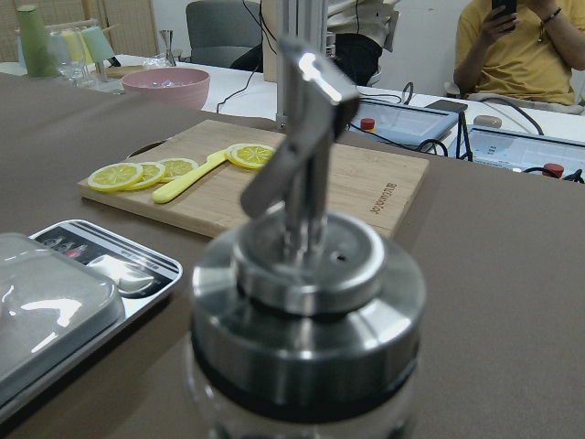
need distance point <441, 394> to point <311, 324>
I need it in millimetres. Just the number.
147
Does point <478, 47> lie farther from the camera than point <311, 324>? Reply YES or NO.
YES.
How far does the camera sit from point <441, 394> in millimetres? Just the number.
255
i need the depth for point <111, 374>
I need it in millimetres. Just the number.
265
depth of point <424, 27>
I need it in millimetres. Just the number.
2194
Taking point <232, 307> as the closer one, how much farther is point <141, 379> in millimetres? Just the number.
102
